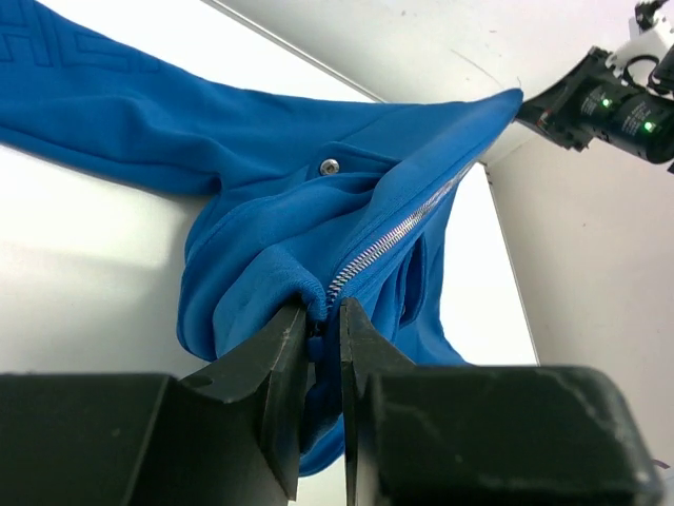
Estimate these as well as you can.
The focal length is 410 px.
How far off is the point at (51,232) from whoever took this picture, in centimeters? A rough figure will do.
36 cm

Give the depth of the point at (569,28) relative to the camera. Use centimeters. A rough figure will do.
77 cm

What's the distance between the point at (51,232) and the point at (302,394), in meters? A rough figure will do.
0.35 m

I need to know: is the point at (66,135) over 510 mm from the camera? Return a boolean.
false

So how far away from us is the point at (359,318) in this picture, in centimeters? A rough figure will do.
12 cm

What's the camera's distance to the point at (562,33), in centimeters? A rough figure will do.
77 cm

